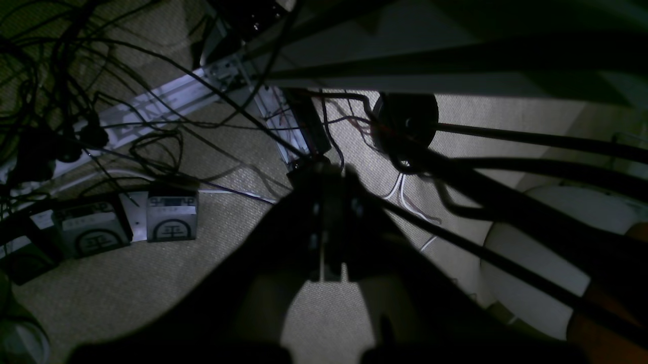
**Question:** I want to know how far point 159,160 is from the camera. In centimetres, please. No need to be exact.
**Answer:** 51 cm

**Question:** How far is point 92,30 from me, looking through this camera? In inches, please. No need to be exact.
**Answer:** 16 in

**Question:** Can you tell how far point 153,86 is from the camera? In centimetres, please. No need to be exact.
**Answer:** 46 cm

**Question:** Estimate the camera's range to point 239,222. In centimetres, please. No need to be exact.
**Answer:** 62 cm

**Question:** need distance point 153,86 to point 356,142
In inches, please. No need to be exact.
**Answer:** 17 in

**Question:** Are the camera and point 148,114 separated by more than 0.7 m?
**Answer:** no

